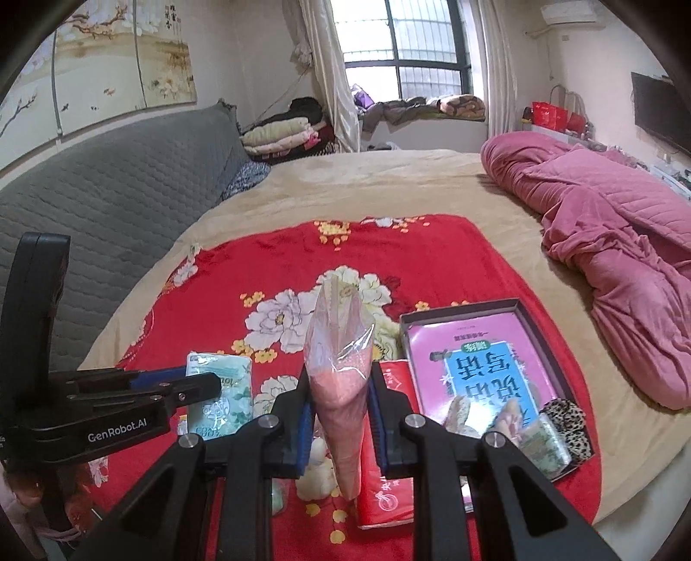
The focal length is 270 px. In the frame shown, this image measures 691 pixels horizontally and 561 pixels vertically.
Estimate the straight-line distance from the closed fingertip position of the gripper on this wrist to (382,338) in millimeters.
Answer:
302

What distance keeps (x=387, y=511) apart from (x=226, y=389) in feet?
0.55

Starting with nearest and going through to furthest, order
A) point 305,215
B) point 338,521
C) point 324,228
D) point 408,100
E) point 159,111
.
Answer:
point 338,521 < point 324,228 < point 305,215 < point 159,111 < point 408,100

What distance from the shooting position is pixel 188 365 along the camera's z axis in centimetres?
17.0

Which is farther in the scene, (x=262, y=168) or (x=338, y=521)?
(x=262, y=168)

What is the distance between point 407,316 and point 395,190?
70.1 centimetres

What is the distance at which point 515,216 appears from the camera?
704 mm

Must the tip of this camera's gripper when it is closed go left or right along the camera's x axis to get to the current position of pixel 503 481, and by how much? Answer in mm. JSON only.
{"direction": "right", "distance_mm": 42}

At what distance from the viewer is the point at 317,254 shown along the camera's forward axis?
62.8 cm

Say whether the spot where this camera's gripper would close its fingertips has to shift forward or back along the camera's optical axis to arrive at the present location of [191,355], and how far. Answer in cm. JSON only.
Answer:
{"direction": "forward", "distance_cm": 4.7}

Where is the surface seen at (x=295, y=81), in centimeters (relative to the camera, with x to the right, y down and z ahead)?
(-47.5, -222.1, 195.2)

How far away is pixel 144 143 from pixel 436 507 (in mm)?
1333

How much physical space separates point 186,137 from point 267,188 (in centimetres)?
56.4

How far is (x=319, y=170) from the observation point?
4.318 feet

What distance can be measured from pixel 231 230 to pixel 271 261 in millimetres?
335

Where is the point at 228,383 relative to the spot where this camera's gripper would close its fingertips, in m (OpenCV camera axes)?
(-0.083, 0.023, 0.043)

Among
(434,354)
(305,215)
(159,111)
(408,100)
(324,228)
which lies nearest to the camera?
(434,354)

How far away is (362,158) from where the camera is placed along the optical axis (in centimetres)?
141.0

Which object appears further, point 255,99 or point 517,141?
point 255,99

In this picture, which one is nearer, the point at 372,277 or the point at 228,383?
the point at 228,383

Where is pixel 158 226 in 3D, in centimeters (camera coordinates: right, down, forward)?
(-73.5, -29.9, 84.2)

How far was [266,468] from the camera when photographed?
0.214ft

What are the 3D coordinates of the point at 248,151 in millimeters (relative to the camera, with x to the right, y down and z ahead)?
(-695, -1102, 1632)

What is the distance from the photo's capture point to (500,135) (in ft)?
2.51

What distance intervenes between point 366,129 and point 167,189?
222.5 centimetres

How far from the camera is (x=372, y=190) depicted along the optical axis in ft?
3.14

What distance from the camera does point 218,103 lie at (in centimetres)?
138.4
